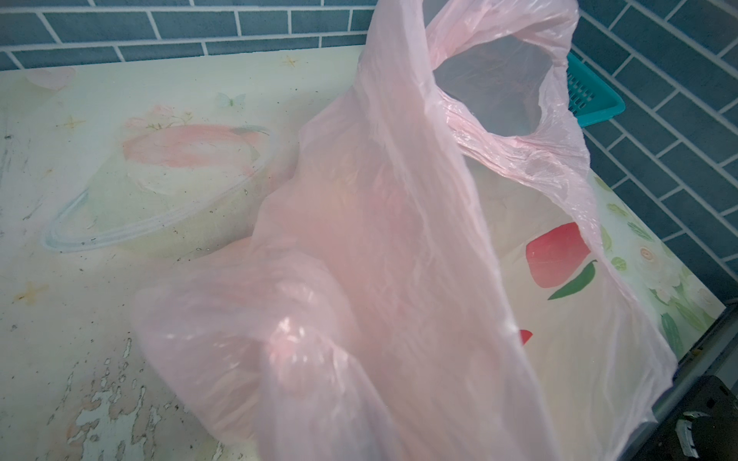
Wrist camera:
The camera sees the spot at pixel (659, 148) at a depth of 47 cm.
The camera sees the spot at pixel (145, 107) at a depth of 36 cm.
The camera sees the spot at pixel (175, 131) at a depth of 35 cm.
The camera sees the spot at pixel (90, 336) at a depth of 24 cm.
The camera sees the spot at pixel (659, 237) at a depth of 50 cm.
The camera sees the spot at pixel (621, 202) at a depth of 48 cm.
The spot at pixel (401, 59) is at a depth of 9 cm.
